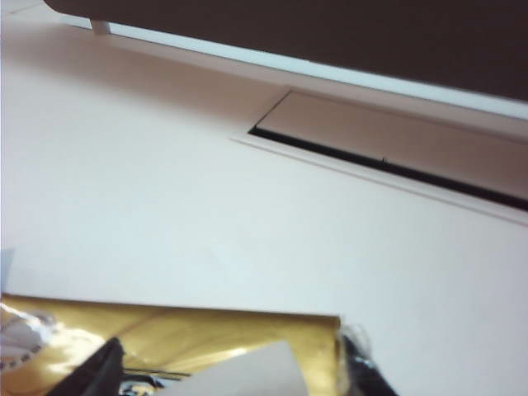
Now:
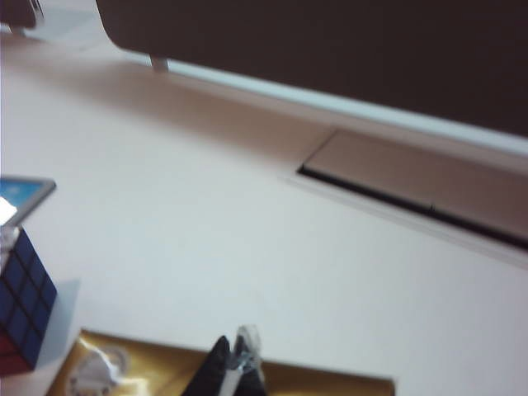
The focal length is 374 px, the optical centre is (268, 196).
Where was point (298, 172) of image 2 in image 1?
[250, 132]
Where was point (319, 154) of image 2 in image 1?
[272, 114]
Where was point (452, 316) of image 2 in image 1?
[404, 262]
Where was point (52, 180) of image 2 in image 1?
out of view
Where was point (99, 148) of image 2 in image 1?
[32, 114]
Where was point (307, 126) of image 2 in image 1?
[259, 87]
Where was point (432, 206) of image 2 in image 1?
[384, 159]
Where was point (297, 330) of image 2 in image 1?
[250, 286]
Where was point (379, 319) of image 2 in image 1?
[333, 270]
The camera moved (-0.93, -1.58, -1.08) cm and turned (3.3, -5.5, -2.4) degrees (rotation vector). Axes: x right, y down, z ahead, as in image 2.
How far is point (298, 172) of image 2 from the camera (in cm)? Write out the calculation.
Same point in image 1: (250, 132)
Lens distortion: small
Without the rotation = (250, 132) rotated by (-3.3, 5.5, 2.4) degrees = (288, 154)
Disparity in y = 154 - 172 = -18 px
Pixels from centre = 154 - 196 = -42 px
Depth = (focal length · move down - pixels from centre · move ahead) / disparity = (374 · (-1.58) - (-42) · (-1.08)) / (-18) = (-590.92 - 45.36) / (-18) = -636.28 / (-18) = 35.3 cm
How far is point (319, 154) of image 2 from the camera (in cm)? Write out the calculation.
Same point in image 1: (272, 114)
Lens distortion: small
Without the rotation = (272, 114) rotated by (-3.3, 5.5, 2.4) degrees = (311, 137)
Disparity in y = 137 - 154 = -17 px
Pixels from centre = 137 - 196 = -59 px
Depth = (focal length · move down - pixels from centre · move ahead) / disparity = (374 · (-1.58) - (-59) · (-1.08)) / (-17) = (-590.92 - 63.72) / (-17) = -654.64 / (-17) = 38.5 cm
